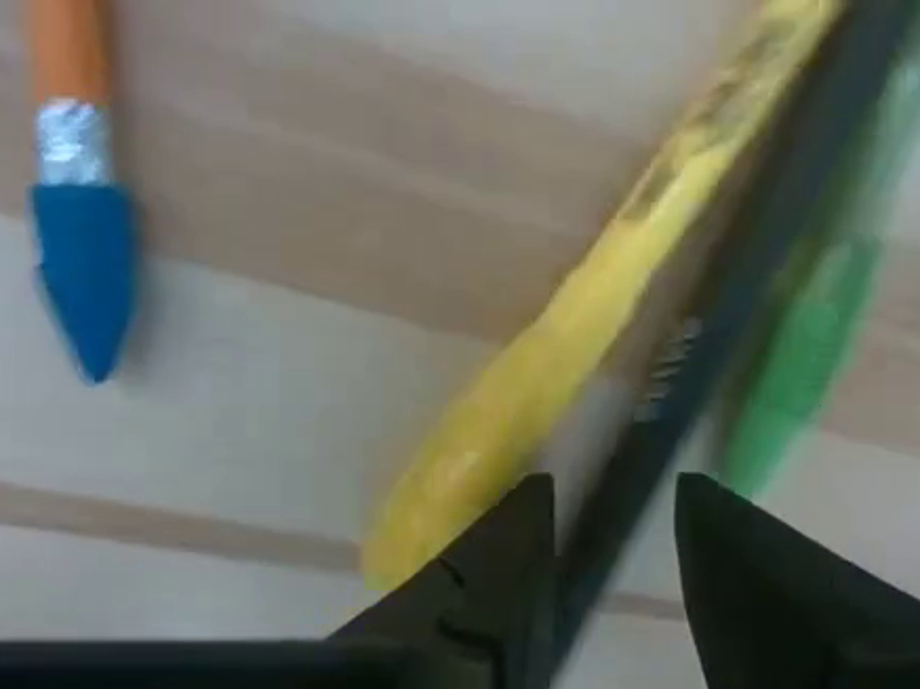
Q: Which way is the green pen seen at column 824, row 285, left or right of the gripper jaws?
A: Right
Q: Specify the displacement of the fingertips to the yellow pen seen at column 500, row 420, resolved along the gripper's left-right, up-down and forward-back axes.
A: Left 0.018 metres; up 0.016 metres; back 0.005 metres
Q: How far forward must the end effector still travel before its fingertips draw level with the green pen seen at column 824, row 285?
A: 0.015 metres
